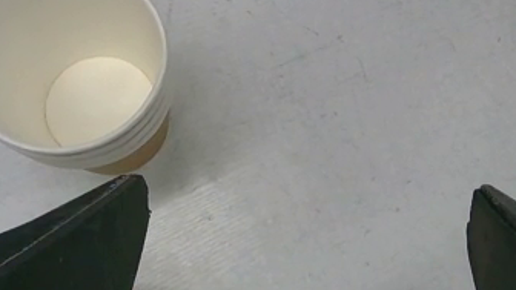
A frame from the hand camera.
(1) Is the cup @ (60, 49) left or right of the robot hand?
A. right
B. left
Solution: B.
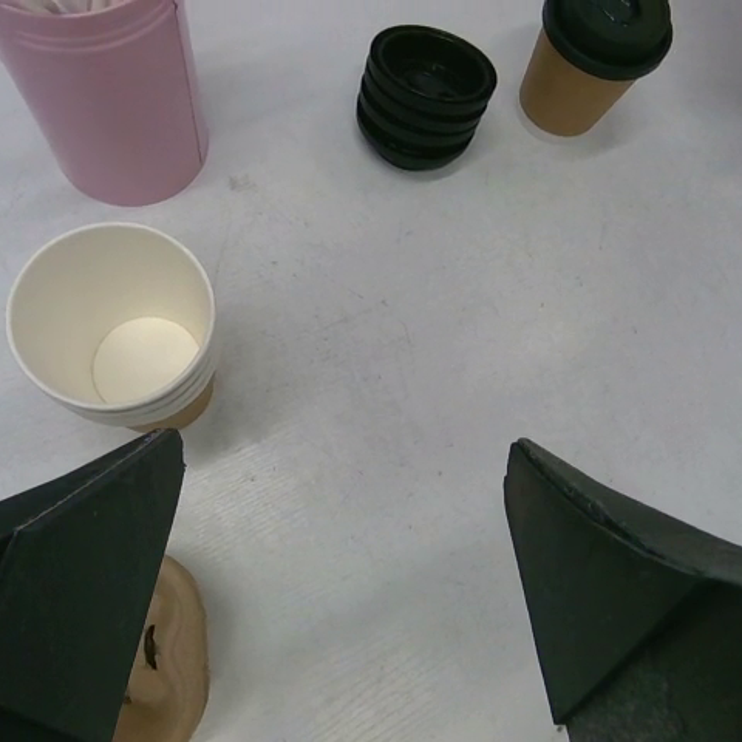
(2) Is the cup @ (597, 45) left or right of the robot hand?
A. left
B. right
Solution: B.
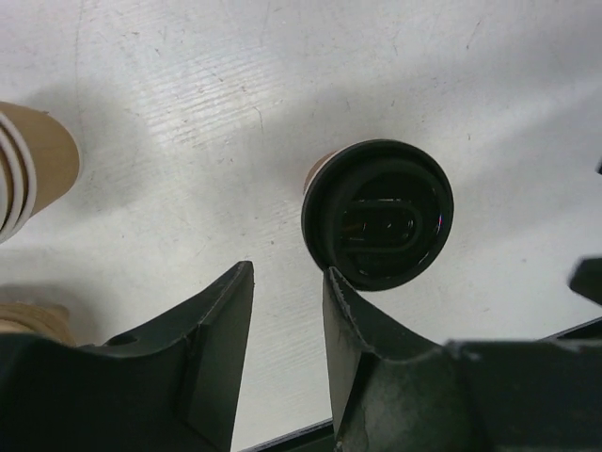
(3) Is the brown paper cup @ (53, 148) left or right of the robot hand?
A. right
B. left
Solution: B.
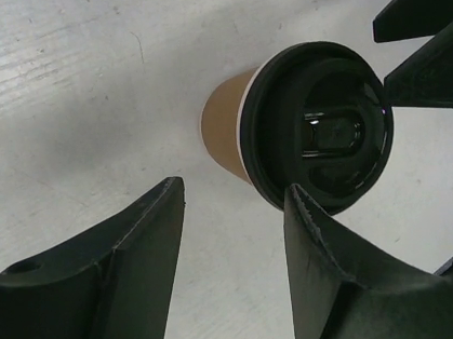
(4) Is the cup left or right of the robot hand?
A. left
B. right
Solution: B.
